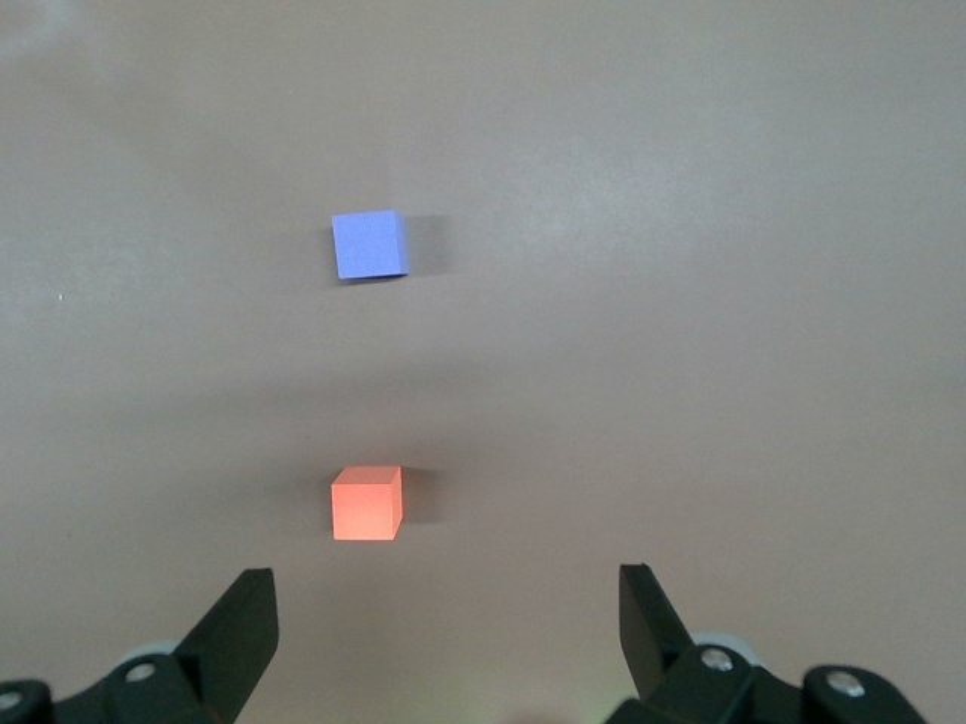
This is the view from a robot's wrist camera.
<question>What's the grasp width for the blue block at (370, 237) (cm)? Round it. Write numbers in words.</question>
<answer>Seven centimetres.</answer>
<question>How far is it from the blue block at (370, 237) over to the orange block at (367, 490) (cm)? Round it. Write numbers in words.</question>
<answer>Twenty-five centimetres.</answer>
